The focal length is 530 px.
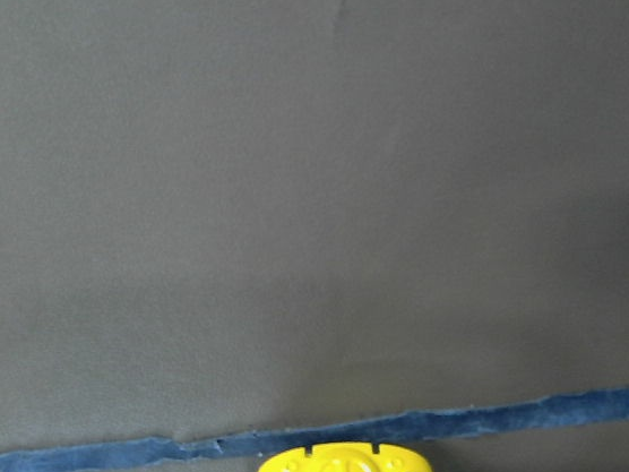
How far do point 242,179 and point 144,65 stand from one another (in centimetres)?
3.6

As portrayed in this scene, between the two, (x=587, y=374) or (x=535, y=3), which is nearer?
(x=535, y=3)

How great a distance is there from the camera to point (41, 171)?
0.132m

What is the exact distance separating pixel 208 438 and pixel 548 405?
0.305 ft

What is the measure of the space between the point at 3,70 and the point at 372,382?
12.2 centimetres

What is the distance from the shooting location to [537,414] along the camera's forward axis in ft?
0.466

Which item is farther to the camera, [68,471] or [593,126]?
[68,471]

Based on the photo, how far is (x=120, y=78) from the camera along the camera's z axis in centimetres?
12.6

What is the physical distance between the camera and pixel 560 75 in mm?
121

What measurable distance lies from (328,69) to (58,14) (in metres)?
0.065

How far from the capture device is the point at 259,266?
0.135 meters

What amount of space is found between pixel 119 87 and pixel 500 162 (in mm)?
93

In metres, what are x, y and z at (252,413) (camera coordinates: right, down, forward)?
(-0.017, 0.049, 0.146)

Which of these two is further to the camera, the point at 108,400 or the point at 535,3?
the point at 108,400

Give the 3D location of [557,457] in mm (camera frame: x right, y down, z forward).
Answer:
(66, 61, 145)

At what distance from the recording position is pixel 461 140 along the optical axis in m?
0.125

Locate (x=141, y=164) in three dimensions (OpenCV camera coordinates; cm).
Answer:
(-4.3, -1.8, 13.0)

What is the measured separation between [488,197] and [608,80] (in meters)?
0.037

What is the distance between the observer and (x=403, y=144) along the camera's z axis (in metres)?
0.126

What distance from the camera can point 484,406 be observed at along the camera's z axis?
142 mm

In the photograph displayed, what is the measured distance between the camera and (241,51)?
0.123 meters
